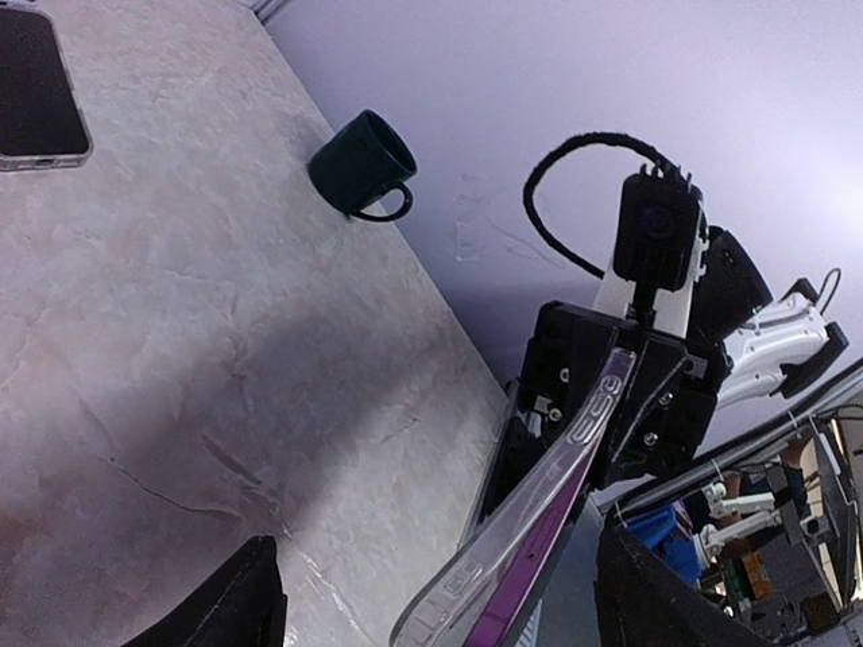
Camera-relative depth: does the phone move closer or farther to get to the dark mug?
farther

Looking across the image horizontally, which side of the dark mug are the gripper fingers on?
right

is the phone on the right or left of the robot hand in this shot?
left

